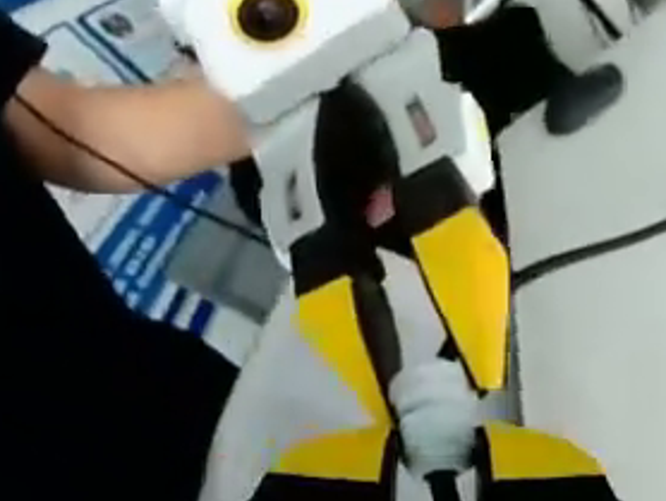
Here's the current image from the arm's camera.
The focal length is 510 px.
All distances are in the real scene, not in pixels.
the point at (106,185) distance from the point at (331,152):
26.5 cm
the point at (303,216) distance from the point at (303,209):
0.3 cm
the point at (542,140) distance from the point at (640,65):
13.4 cm
